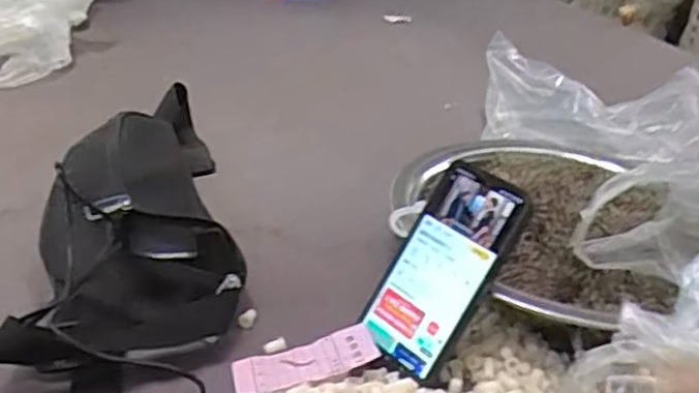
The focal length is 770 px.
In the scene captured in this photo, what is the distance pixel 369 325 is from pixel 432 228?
3.40 inches

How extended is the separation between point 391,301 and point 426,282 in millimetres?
30

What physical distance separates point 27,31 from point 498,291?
0.760 metres

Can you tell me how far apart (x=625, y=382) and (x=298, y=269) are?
0.314 meters

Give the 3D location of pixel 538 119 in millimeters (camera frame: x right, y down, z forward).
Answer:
(223, -91, 915)

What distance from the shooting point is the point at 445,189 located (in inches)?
22.92

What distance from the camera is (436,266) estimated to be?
566mm

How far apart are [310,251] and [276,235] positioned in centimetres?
3.6

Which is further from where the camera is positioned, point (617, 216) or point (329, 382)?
point (617, 216)

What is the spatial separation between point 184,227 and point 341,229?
19.9cm

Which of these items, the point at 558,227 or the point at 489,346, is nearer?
the point at 489,346

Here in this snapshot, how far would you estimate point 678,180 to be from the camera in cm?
62.1

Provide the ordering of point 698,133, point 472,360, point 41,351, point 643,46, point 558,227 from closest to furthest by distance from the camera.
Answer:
1. point 41,351
2. point 472,360
3. point 558,227
4. point 698,133
5. point 643,46

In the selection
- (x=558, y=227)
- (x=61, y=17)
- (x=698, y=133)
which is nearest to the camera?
(x=558, y=227)

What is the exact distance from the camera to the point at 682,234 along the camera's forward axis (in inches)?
23.61

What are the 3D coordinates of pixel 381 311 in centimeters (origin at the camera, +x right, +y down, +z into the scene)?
(2.4, 8.6, 57.4)

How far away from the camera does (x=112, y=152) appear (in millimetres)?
684

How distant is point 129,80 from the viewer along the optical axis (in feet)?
3.500

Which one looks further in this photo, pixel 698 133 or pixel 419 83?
pixel 419 83

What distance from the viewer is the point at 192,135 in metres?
0.877

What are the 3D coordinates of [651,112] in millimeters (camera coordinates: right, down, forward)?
(379, -106, 975)

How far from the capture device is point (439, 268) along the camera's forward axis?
565 millimetres

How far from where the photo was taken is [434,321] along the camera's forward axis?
0.548 meters
